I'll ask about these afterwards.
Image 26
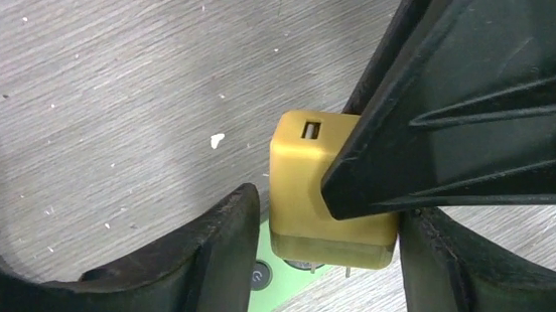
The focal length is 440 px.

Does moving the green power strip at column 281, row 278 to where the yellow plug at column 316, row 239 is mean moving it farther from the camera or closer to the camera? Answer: Closer.
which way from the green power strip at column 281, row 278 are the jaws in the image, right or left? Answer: Right.
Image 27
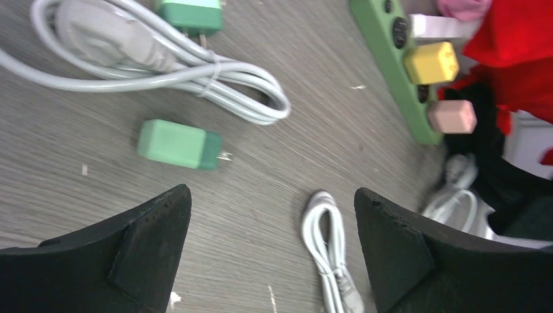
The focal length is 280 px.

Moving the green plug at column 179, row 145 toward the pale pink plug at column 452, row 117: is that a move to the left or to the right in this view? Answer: Right.
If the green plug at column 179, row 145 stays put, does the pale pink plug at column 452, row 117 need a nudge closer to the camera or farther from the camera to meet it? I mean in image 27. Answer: Closer.
